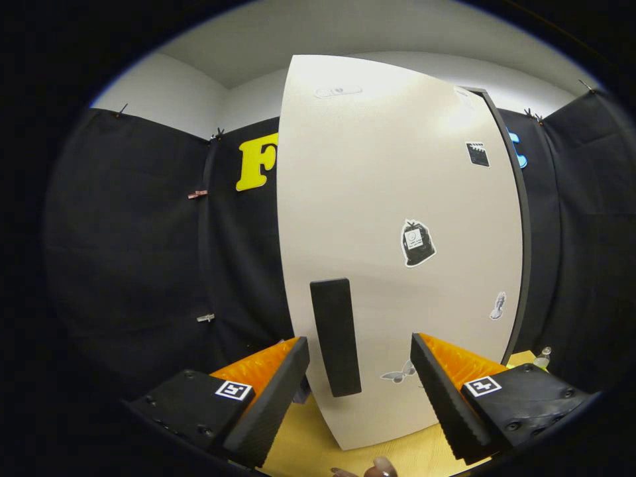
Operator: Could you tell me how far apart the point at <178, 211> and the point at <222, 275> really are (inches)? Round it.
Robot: My estimate is 17 in.
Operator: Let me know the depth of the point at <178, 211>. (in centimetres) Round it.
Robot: The camera is 88 cm from the point at <178, 211>.
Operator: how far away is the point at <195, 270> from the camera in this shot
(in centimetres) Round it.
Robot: Around 93 cm.
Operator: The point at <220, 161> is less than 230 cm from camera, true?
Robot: Yes.
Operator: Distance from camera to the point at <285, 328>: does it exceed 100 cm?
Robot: No.
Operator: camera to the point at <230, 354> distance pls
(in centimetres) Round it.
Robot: 91 cm from the camera.
